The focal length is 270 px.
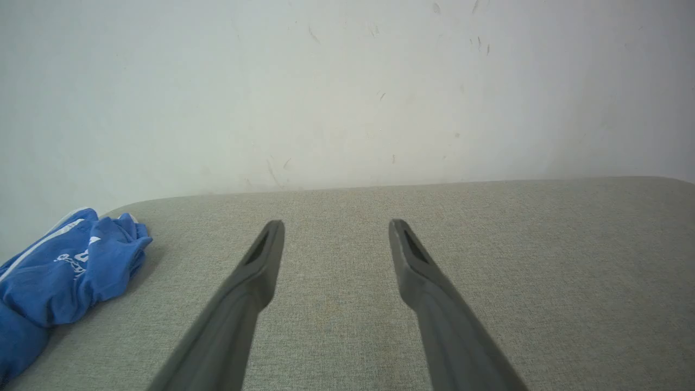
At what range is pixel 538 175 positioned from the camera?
59.8cm

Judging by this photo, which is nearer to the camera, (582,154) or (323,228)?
(323,228)

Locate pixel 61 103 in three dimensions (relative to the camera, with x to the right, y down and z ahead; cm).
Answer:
(-53.2, -15.9, 46.9)

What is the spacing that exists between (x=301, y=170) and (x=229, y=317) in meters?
0.53

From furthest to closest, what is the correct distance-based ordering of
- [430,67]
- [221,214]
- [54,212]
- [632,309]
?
[54,212] → [430,67] → [221,214] → [632,309]

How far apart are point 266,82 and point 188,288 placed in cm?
34.6

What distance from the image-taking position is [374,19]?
0.41m

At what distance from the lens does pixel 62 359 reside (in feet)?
0.76

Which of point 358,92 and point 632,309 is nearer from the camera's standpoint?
point 632,309

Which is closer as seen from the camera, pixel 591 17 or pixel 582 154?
pixel 591 17

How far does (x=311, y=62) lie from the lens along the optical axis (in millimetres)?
446

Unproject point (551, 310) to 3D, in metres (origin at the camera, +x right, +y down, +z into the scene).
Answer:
(0.178, 0.106, 0.223)

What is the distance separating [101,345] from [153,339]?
0.174 ft

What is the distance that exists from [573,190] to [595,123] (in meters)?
0.29

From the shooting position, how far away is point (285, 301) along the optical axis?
0.840ft

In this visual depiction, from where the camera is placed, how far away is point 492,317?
0.22 m

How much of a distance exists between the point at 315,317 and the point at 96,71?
0.55m

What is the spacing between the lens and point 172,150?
54.0 cm

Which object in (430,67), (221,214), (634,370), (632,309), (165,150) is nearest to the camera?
(634,370)

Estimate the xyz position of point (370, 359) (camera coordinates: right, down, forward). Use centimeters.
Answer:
(1.9, 13.5, 20.8)

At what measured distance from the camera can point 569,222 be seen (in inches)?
12.25

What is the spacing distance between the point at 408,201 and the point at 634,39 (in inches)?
19.91

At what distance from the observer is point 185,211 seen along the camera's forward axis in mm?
425
